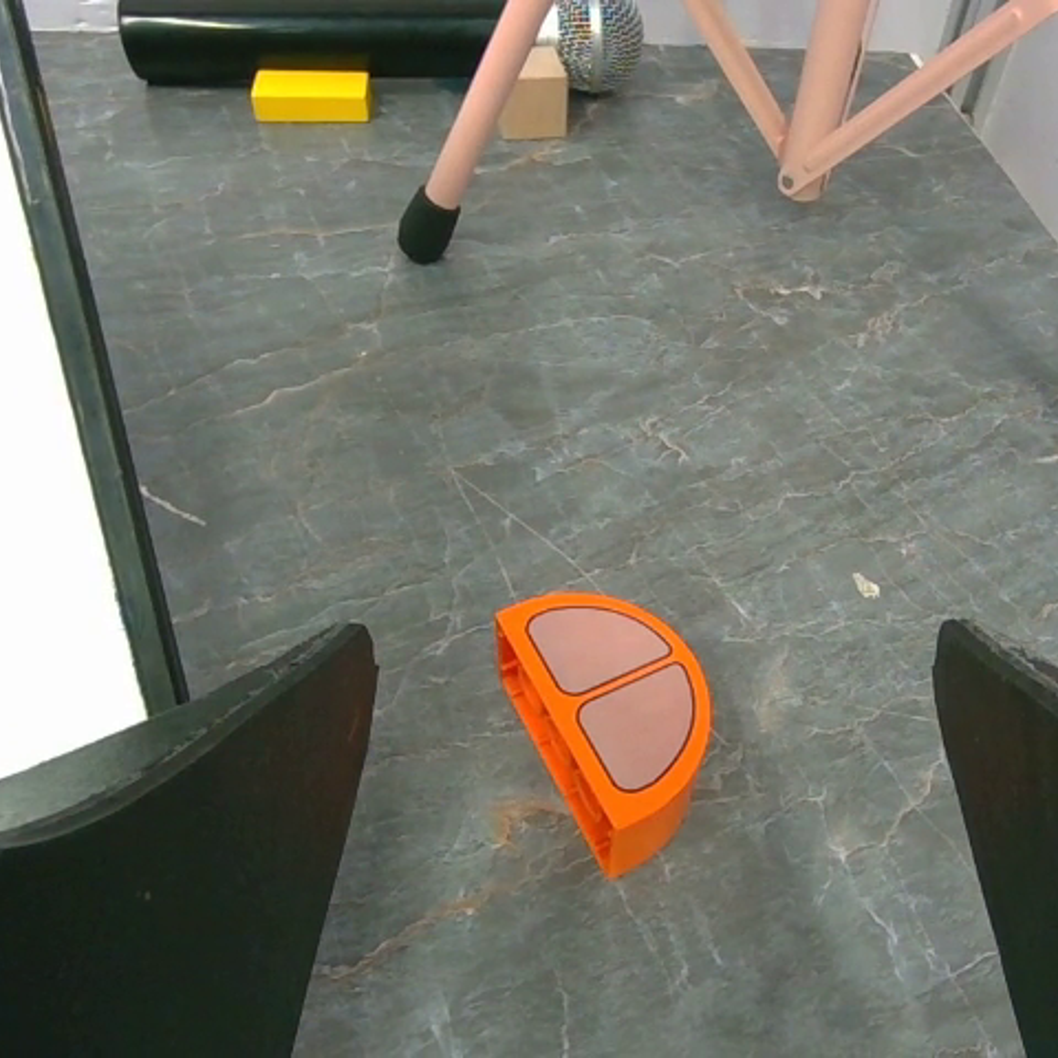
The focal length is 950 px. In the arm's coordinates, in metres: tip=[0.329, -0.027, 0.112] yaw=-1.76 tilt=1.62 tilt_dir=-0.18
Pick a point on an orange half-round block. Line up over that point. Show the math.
Orange half-round block: at (607, 728)
Going straight down, the gripper lands at: (622, 856)
Offset right in the picture ≈ -0.005 m
Offset up in the picture ≈ 0.026 m
Picture right, in the arm's axes = (cos(yaw), sin(yaw)) = (cos(-1.76), sin(-1.76)) = (-0.188, -0.982)
Picture up, in the arm's axes = (-sin(yaw), cos(yaw)) = (0.982, -0.188)
Move = offset right × picture right + offset up × picture up = -0.005 × (-0.188, -0.982) + 0.026 × (0.982, -0.188) = (0.026, 0.000) m
New position = tip + move = (0.329, -0.027) + (0.026, 0.000) = (0.355, -0.027) m
Length of the move = √(0.026² + 0.000²) = 0.026 m
Lined up before the move (within 0.02 m)? 0.026 ≥ 0.02, so no
